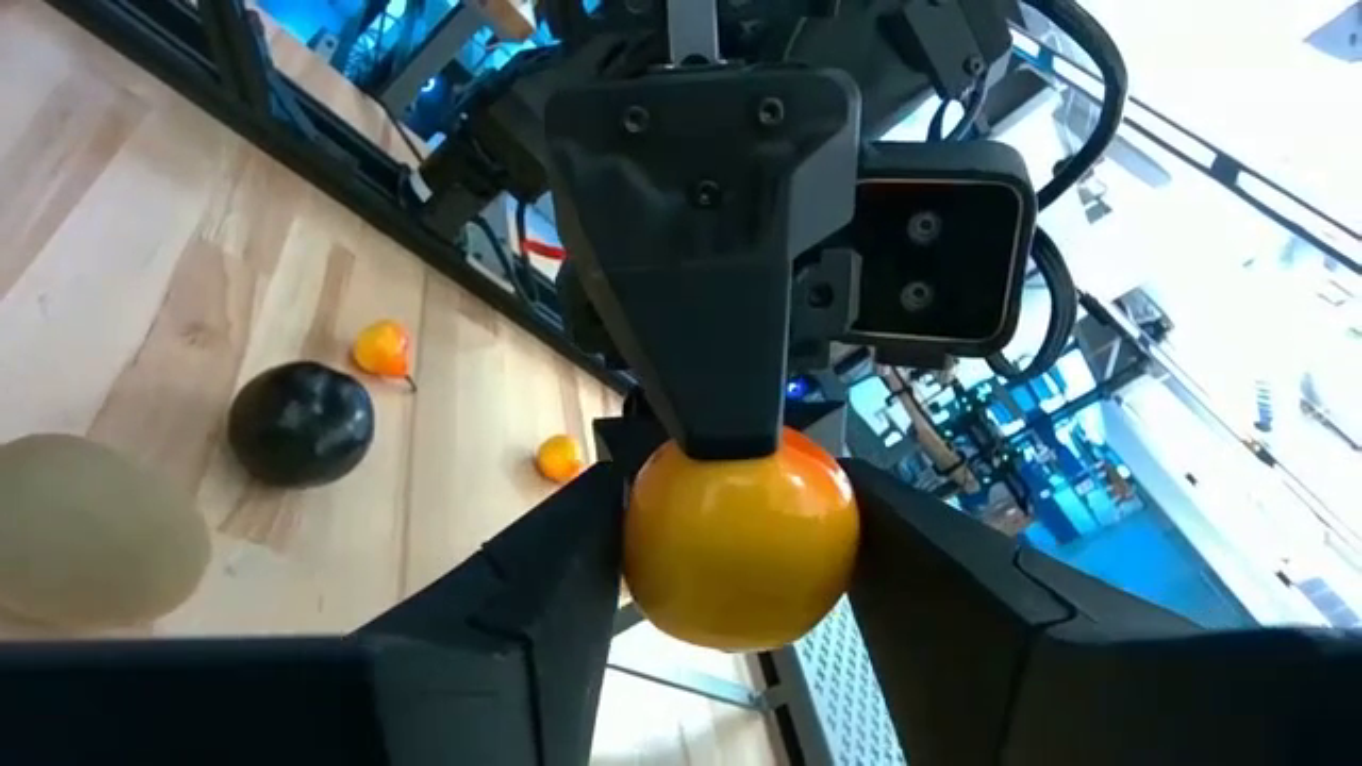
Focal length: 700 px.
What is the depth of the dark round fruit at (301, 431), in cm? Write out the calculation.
True span ~ 5.5 cm
Opposite edges: (301, 362), (301, 486)
Span in pixels = 486 - 362 = 124 px
Depth = focal length * true span / span in pixels = 700 * 5.5 / 124 = 31.0 cm
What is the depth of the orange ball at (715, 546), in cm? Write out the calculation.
True span ~ 3.0 cm
Opposite edges: (624, 556), (857, 531)
Span in pixels = sqrt((857 - 624)**2 + (556 - 531)**2) = 234 px
Depth = focal length * true span / span in pixels = 700 * 3.0 / 234 = 9.0 cm
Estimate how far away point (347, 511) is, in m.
0.338
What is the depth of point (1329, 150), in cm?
259.0
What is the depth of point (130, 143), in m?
0.363
